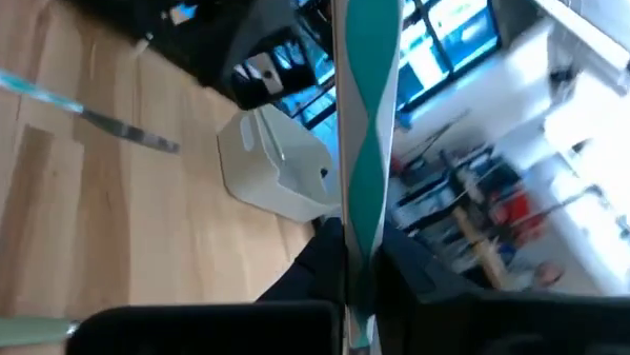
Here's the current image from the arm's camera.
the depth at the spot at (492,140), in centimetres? 430.4 centimetres
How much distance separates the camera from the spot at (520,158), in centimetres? 379.7 centimetres
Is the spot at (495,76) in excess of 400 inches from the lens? no
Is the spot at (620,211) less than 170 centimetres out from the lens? no
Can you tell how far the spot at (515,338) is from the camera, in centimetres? 3.5 centimetres
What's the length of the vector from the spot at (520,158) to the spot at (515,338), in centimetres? 441.9 centimetres
